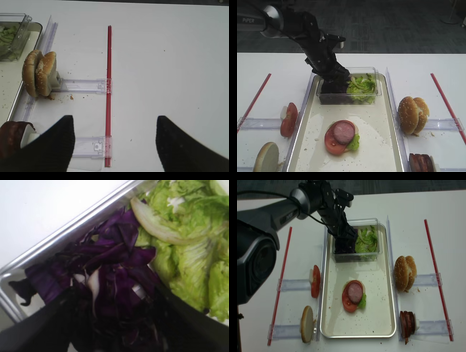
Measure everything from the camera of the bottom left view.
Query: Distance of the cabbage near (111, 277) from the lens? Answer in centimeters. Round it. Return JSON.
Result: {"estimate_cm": 14}
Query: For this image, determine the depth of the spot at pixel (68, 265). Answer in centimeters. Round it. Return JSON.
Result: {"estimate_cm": 13}
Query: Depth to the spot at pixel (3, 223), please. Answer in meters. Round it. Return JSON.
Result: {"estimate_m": 0.15}
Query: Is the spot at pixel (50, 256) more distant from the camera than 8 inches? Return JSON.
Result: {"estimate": false}
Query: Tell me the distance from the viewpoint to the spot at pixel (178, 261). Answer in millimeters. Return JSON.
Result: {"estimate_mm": 139}
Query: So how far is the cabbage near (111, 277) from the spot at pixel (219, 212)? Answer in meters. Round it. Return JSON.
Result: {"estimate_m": 0.10}
